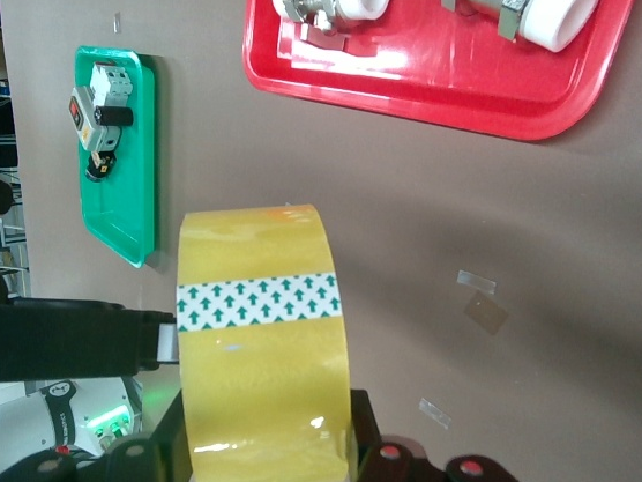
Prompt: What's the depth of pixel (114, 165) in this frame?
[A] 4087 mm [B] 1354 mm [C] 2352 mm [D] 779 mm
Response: [D] 779 mm

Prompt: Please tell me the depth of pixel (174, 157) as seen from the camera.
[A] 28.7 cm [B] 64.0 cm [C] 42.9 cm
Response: [B] 64.0 cm

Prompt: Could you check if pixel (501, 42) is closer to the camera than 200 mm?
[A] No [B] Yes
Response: [A] No

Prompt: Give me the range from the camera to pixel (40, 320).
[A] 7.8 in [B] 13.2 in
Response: [A] 7.8 in

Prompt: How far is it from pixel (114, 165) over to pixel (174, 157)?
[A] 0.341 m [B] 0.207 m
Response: [B] 0.207 m

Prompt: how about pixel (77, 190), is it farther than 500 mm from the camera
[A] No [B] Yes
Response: [B] Yes

